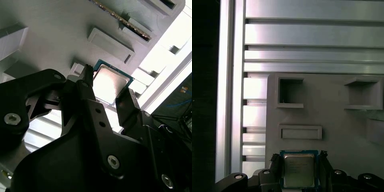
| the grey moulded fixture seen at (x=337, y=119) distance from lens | 221 mm |
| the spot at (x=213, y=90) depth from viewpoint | 1071 mm |
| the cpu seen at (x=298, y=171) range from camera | 139 mm |
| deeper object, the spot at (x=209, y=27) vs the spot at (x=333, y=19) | the spot at (x=209, y=27) |
